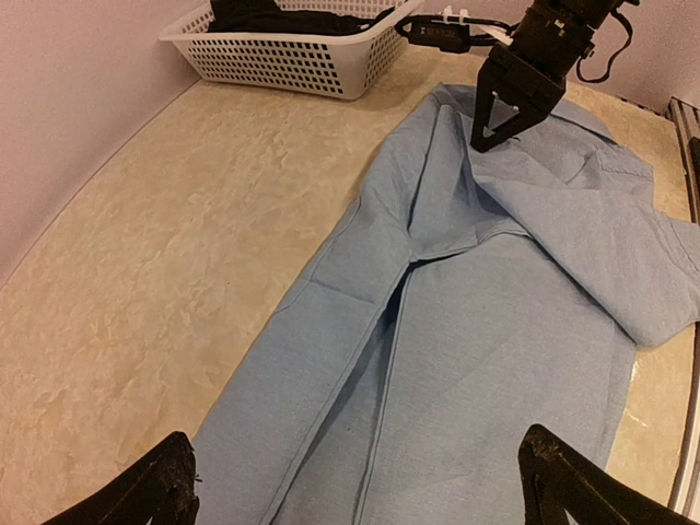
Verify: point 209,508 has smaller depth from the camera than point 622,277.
Yes
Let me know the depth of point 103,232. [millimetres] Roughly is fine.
375
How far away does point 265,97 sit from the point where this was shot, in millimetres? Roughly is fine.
477
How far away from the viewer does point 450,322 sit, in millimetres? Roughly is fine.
253
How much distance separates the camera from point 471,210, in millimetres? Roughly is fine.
308
